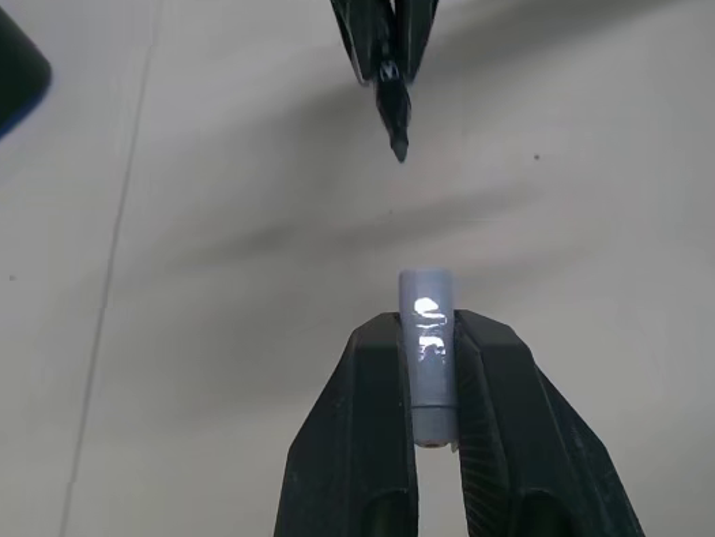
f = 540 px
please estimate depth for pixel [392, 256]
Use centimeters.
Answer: 21.9 cm, roughly.
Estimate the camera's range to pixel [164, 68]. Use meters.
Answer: Its depth is about 0.368 m.
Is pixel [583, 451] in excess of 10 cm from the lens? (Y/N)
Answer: N
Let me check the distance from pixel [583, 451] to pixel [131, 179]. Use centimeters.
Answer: About 30.2 cm, straight-line.
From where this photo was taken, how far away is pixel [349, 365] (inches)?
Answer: Somewhere near 3.0 in.
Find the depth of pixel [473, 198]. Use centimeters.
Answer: About 22.2 cm.
